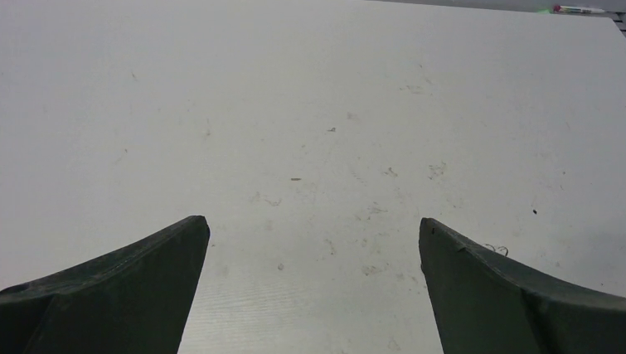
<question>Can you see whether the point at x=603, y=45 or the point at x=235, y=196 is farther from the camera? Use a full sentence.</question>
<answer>Between the point at x=235, y=196 and the point at x=603, y=45, the one that lies farther from the camera is the point at x=603, y=45.</answer>
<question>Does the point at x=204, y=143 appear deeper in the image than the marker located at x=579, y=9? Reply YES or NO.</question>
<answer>NO</answer>
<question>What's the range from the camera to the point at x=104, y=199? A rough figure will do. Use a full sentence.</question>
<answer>Measured from the camera, the point at x=104, y=199 is 40 centimeters away.</answer>
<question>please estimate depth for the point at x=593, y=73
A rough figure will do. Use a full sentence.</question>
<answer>The point at x=593, y=73 appears at a camera distance of 64 centimeters.</answer>
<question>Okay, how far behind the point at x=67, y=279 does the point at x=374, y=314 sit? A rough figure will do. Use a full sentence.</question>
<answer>In this image, the point at x=374, y=314 is behind the point at x=67, y=279 by roughly 30 centimeters.</answer>
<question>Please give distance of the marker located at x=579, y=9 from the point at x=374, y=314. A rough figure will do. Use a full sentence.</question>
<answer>The vector from the marker located at x=579, y=9 to the point at x=374, y=314 has a length of 81 centimeters.</answer>
